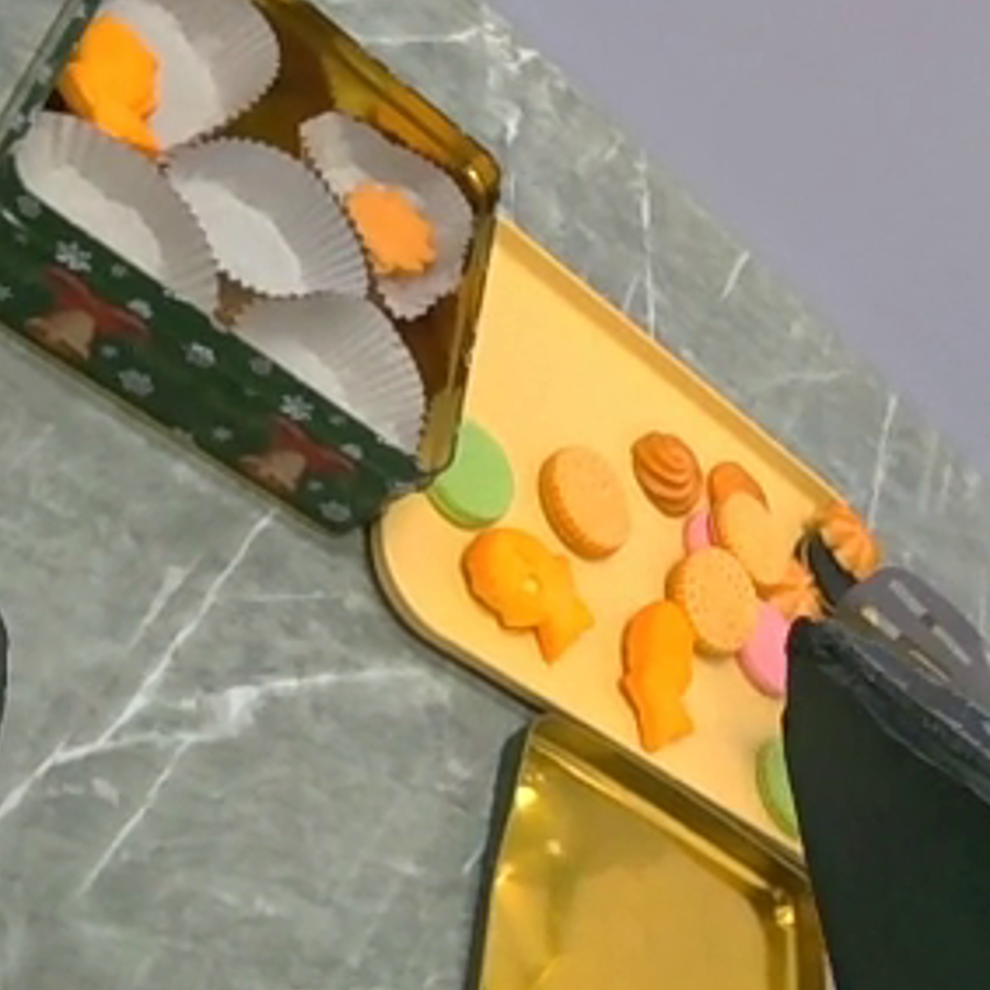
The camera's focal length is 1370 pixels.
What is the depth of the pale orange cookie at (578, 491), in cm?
56.3
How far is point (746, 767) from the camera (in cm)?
58.7
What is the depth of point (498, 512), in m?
0.532
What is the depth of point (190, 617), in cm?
42.4
